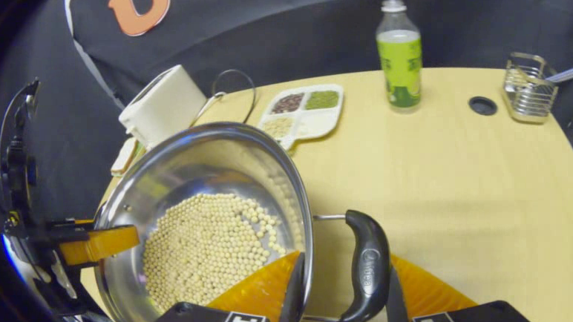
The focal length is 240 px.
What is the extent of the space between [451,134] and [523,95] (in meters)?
0.151

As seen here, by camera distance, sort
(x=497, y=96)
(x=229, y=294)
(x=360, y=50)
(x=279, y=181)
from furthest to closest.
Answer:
1. (x=360, y=50)
2. (x=497, y=96)
3. (x=279, y=181)
4. (x=229, y=294)

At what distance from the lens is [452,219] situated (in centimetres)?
21.6

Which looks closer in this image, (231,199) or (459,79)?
(231,199)

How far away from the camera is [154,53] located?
26.79 inches

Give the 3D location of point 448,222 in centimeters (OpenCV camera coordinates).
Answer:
(18.3, 8.2, 21.7)

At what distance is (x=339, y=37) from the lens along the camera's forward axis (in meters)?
0.531

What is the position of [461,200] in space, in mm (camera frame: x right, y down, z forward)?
(208, 56, 225)

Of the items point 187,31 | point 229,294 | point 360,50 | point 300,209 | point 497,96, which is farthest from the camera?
point 187,31

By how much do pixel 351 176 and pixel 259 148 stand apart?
17.5 centimetres

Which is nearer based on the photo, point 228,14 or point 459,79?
point 459,79

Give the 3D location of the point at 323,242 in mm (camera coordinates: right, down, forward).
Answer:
(41, 112, 269)

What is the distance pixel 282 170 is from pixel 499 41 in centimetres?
66.7

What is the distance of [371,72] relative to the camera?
48.1cm

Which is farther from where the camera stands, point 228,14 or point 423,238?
point 228,14

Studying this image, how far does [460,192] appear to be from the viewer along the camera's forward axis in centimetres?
23.2

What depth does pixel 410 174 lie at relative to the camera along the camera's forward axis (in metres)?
0.282

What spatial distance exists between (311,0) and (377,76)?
0.942 ft

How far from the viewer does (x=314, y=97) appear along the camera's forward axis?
45.7cm

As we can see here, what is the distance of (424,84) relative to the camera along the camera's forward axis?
0.387m

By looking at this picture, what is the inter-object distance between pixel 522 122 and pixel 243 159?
422 mm

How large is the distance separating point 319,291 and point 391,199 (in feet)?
0.511

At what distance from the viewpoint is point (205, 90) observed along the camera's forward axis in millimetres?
787
